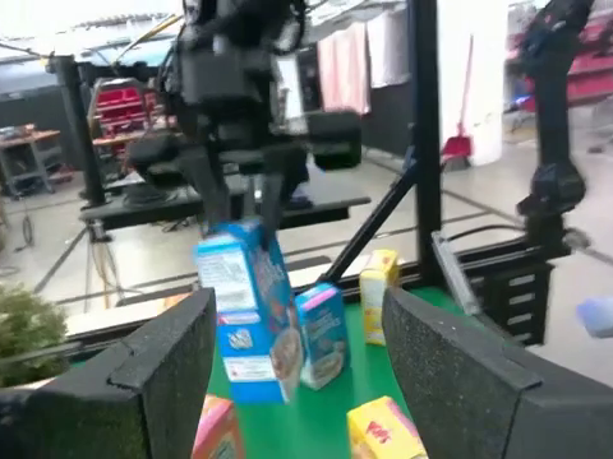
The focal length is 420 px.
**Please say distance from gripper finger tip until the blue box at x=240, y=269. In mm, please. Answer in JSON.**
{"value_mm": 167}

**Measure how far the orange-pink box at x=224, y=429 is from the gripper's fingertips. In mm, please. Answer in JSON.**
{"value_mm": 311}

